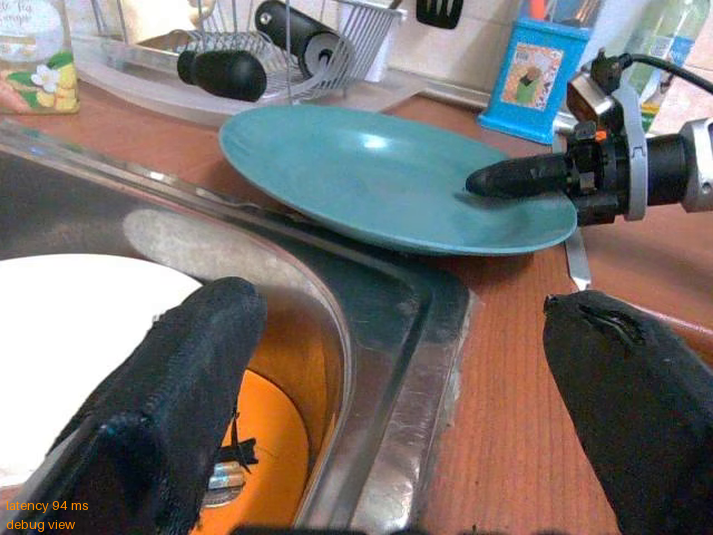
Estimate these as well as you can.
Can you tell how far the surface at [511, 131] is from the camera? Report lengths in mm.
663 mm

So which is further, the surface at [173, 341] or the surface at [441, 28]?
the surface at [441, 28]

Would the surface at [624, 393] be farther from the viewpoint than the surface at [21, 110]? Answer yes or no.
no

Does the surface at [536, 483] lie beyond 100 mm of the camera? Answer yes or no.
yes

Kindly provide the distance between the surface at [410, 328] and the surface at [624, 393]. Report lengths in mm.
141 mm

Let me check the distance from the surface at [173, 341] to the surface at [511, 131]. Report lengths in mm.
677 mm

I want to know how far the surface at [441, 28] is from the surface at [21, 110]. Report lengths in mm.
638 mm

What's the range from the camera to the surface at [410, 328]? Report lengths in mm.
213 mm

